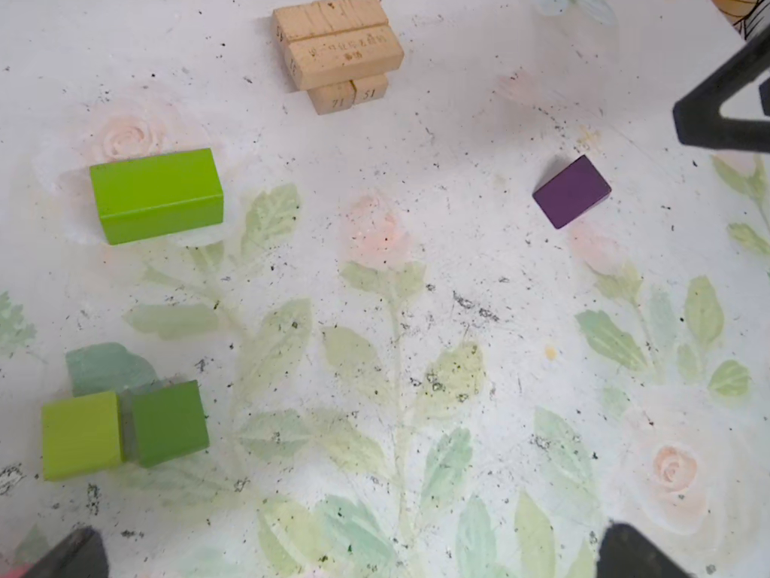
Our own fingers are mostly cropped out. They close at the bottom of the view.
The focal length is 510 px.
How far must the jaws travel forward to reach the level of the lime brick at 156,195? around 18.3 cm
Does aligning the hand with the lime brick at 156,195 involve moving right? no
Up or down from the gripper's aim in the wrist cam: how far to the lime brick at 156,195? up by 0.5 cm
